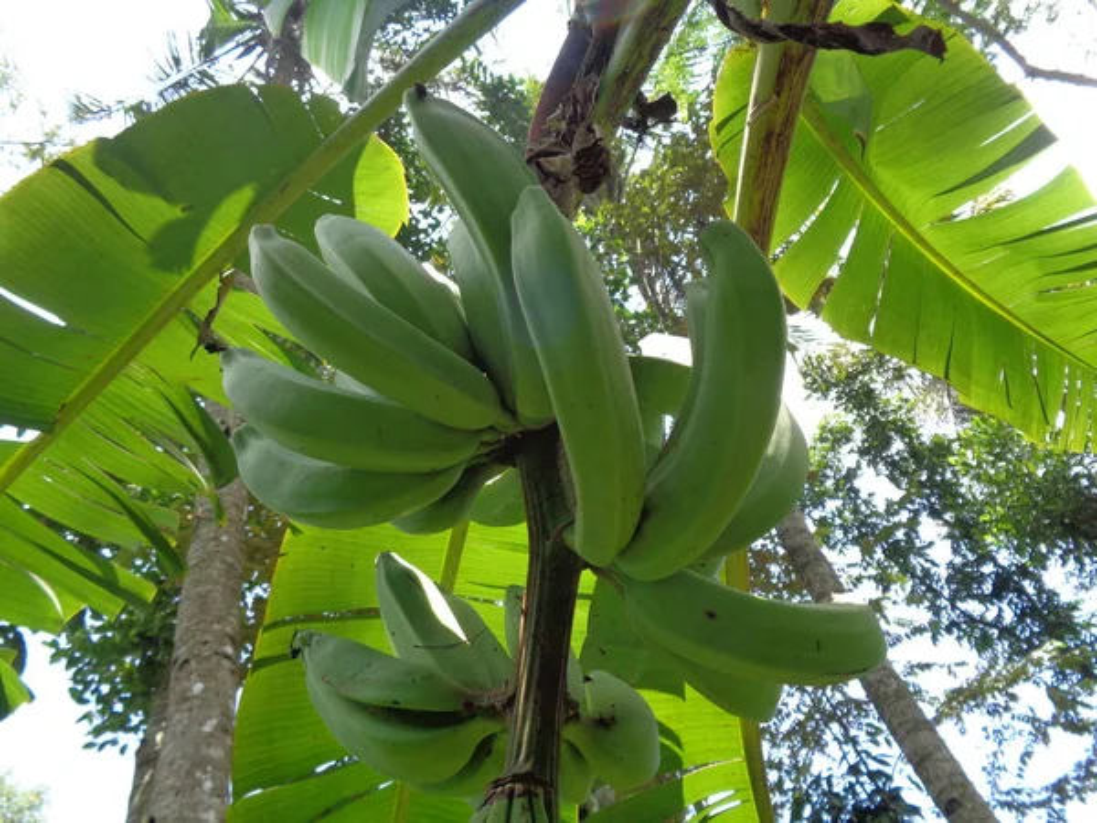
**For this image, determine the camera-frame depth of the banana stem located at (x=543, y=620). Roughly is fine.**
58 centimetres

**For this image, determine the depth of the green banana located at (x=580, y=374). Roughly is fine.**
55 centimetres

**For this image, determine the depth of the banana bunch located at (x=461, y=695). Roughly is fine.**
63 centimetres

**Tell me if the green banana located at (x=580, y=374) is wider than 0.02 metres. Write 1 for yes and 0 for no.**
1

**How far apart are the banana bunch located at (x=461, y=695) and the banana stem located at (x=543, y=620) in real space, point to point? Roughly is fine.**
8 centimetres

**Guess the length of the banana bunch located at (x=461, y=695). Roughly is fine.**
20 centimetres

